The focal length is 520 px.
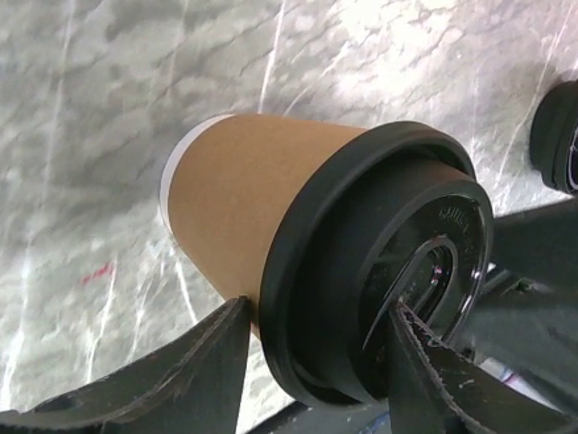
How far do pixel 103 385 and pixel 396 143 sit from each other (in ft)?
0.29

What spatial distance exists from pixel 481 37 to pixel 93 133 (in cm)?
22.3

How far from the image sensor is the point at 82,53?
171 mm

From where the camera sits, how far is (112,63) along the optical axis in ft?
0.58

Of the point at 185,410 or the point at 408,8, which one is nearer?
the point at 185,410

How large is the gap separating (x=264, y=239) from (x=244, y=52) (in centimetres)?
9.8

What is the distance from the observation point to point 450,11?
0.889ft

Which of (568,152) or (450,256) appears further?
(568,152)

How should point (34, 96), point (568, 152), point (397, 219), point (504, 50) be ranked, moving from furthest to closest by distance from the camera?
point (568, 152) → point (504, 50) → point (34, 96) → point (397, 219)

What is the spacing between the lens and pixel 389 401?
12.5cm

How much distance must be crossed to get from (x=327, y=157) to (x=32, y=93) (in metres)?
0.10

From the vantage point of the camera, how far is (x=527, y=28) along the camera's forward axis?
32.1 centimetres

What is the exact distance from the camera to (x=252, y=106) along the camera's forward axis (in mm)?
216

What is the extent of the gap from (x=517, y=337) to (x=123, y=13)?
167 millimetres

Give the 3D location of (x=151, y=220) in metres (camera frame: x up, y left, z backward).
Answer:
(-0.002, 0.053, -0.205)

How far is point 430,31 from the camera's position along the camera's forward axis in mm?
267

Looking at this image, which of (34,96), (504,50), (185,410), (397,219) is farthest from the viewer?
(504,50)

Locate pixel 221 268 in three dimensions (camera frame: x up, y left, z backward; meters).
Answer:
(-0.016, 0.020, -0.160)

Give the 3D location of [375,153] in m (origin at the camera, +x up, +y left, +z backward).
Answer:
(0.016, -0.022, -0.130)

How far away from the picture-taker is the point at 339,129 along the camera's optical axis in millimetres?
153

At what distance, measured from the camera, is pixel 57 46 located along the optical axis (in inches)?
6.54

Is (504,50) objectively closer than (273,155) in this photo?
No

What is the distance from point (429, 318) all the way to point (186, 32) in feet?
0.42
